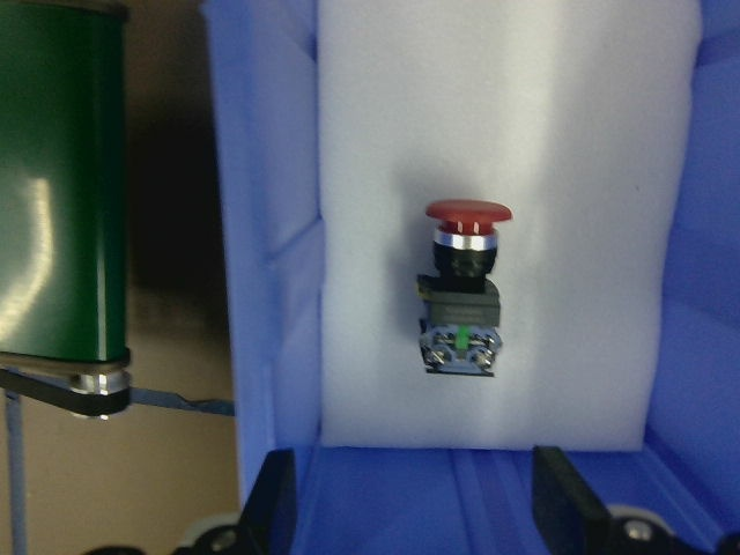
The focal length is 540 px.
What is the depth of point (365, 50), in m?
0.250
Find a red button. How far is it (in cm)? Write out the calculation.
Position in the image: (464, 216)
Endpoints: (426, 214), (506, 220)
Apparent span = sqrt((506 - 426)^2 + (220 - 214)^2) = 80 px
True span ≈ 3.5 cm
Depth = focal length * true span / apparent span = 540 * 3.5 / 80 = 23.6 cm
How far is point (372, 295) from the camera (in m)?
0.276
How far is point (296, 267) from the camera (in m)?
0.205
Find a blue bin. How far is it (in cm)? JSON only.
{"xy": [368, 502], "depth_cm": 25.6}
